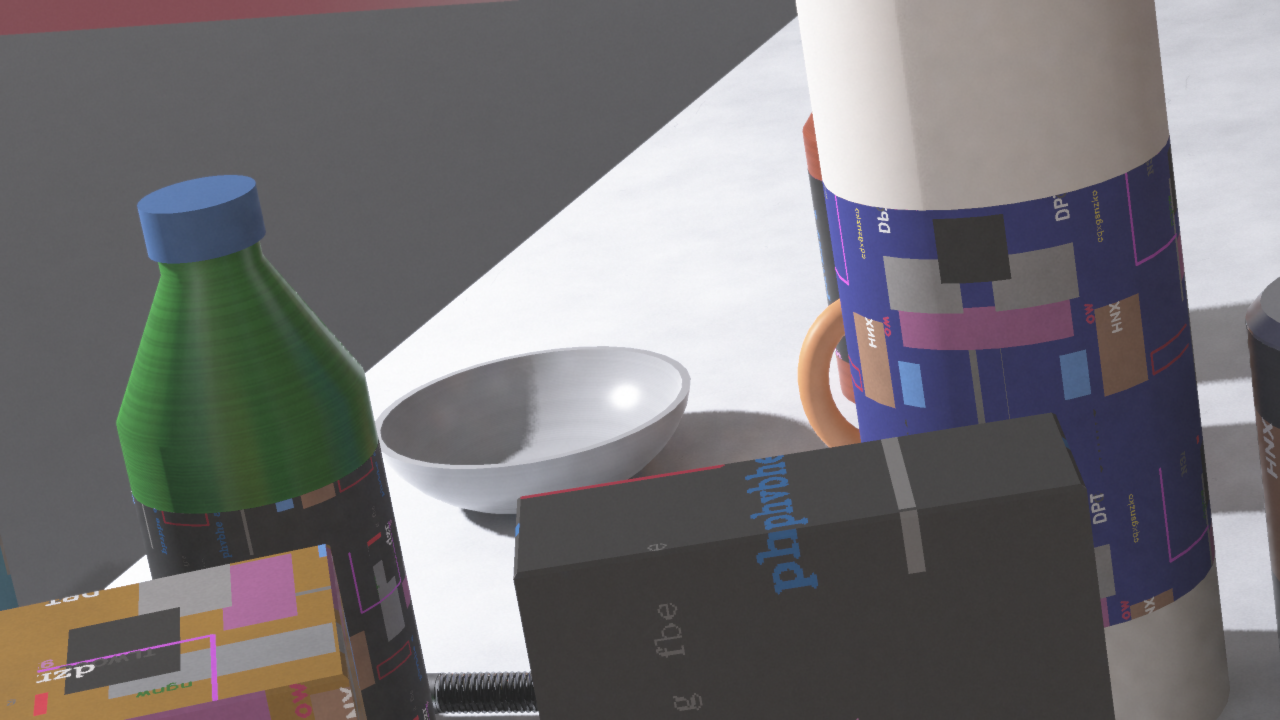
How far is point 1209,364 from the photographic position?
3.482 feet

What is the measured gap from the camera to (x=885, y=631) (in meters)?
0.53

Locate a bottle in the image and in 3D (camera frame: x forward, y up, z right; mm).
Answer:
[261,431], at (770, -18, -93)

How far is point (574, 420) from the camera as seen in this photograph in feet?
3.56

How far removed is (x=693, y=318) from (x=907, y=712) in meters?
0.67

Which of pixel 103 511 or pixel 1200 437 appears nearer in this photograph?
pixel 1200 437

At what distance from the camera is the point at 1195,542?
80.2cm

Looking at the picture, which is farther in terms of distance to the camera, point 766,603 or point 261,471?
point 261,471

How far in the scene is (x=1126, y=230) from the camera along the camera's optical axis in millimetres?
764

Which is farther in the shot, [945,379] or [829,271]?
[829,271]

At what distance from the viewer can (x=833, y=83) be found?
765mm

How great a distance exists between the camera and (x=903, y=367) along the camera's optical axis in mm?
780

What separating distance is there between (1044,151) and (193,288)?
0.21m

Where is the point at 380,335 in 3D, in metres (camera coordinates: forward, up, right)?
(4.127, 0.032, -0.342)

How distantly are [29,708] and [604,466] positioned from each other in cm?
48.1

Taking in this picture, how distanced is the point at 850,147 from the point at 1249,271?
41.3cm

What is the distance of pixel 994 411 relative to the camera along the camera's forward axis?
771 millimetres

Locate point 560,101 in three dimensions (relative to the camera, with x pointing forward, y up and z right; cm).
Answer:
(512.9, 42.4, -13.0)
